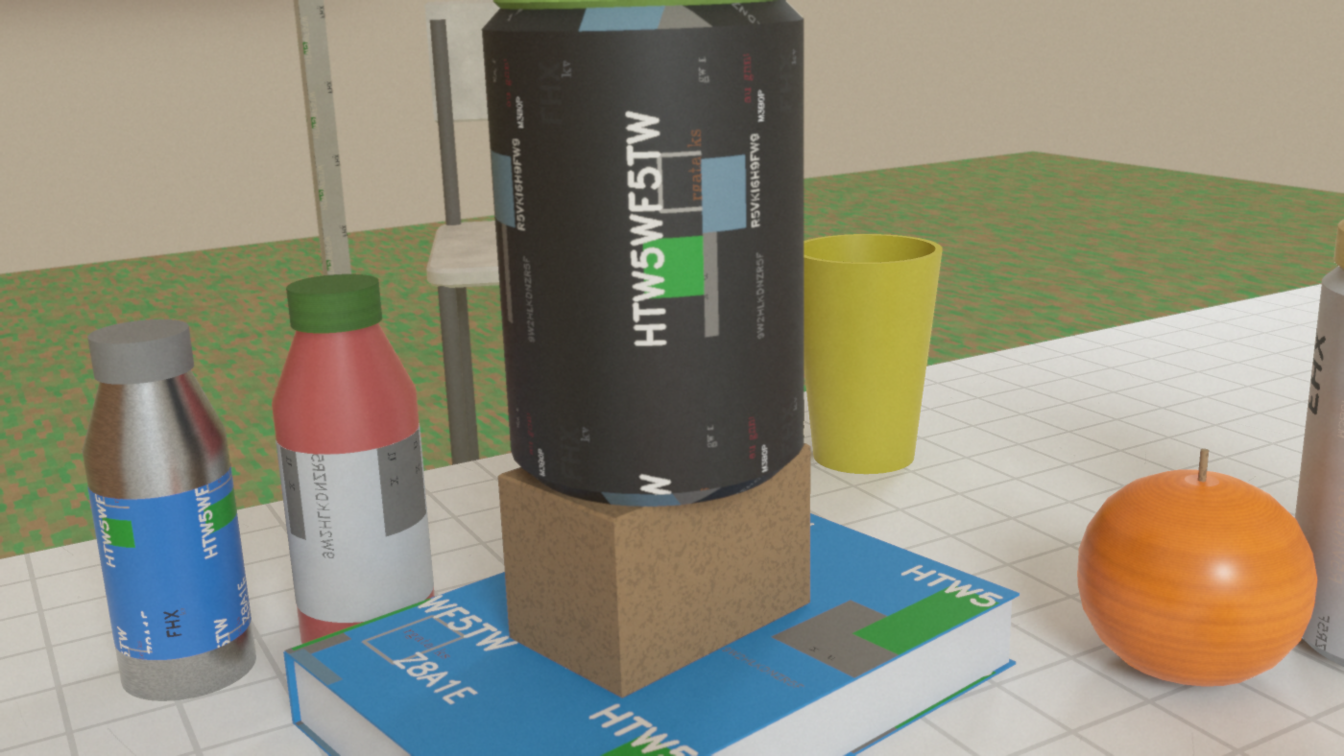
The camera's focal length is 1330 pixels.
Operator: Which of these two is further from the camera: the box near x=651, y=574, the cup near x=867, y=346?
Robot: the cup
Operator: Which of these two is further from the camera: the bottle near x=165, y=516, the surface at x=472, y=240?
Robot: the surface at x=472, y=240
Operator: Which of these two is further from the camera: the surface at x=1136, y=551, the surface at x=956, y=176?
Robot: the surface at x=956, y=176
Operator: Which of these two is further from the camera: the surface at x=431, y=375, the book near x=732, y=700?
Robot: the surface at x=431, y=375
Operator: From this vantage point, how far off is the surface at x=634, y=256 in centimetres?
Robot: 34.3 centimetres
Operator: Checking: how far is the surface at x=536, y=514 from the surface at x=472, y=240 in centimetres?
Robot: 192.5 centimetres
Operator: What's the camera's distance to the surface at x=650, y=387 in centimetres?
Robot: 35.3 centimetres
